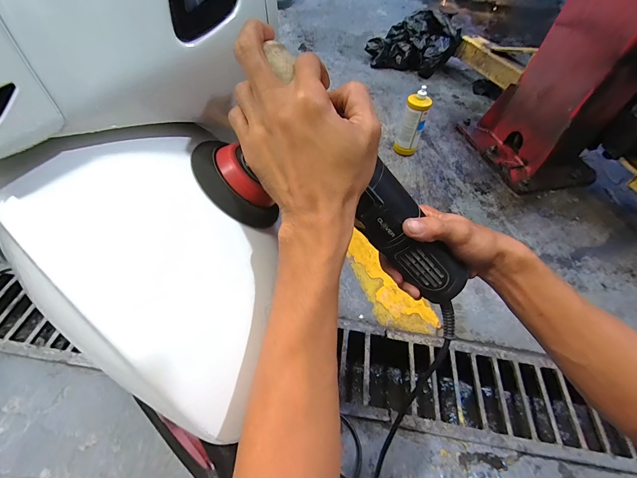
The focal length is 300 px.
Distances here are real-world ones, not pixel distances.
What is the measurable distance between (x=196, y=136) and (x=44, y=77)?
0.390 feet

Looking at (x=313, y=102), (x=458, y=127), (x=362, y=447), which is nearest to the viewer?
(x=313, y=102)

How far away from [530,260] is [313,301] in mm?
245

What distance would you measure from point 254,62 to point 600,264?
1.178 meters

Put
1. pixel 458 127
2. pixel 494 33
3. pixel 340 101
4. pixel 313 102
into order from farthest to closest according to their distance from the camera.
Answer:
pixel 494 33, pixel 458 127, pixel 340 101, pixel 313 102

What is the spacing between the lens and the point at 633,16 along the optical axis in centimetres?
72.2

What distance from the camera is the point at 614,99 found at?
92.1 centimetres

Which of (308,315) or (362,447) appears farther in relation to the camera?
(362,447)

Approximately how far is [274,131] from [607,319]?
373 millimetres

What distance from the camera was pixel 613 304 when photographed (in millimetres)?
859

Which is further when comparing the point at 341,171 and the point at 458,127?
the point at 458,127

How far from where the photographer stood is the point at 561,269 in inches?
35.76

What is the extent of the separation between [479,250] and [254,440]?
0.846 ft

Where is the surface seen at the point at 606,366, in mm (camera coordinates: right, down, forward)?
(285, 126, 301)

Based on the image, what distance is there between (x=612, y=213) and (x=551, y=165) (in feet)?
0.864

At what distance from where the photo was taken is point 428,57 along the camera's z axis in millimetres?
1508

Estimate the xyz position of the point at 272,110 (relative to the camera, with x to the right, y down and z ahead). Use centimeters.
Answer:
(-3.2, -8.9, 20.9)

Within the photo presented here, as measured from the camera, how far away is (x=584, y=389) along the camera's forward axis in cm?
32.3

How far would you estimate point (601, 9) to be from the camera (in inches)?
30.66

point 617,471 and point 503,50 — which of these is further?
point 503,50

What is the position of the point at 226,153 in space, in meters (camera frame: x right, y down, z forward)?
(-0.084, -0.077, 0.272)

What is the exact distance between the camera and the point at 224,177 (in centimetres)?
26.8

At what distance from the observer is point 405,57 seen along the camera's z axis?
5.148 feet
